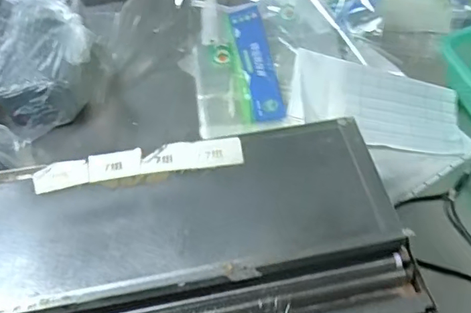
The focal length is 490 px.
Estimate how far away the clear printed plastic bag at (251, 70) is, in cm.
85.2
